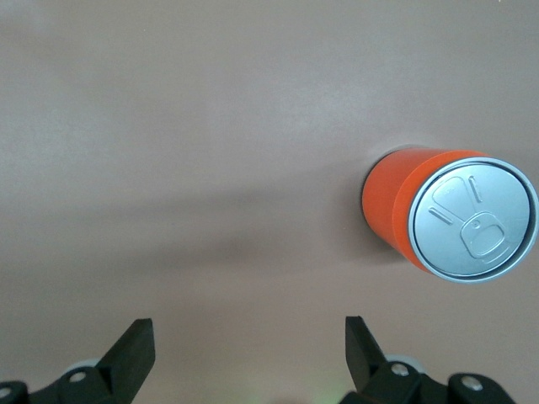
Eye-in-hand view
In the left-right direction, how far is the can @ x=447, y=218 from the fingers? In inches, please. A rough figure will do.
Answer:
9 inches right, approximately.
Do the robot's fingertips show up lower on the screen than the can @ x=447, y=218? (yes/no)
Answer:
Yes.
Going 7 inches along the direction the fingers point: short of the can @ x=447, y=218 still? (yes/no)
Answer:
Yes.
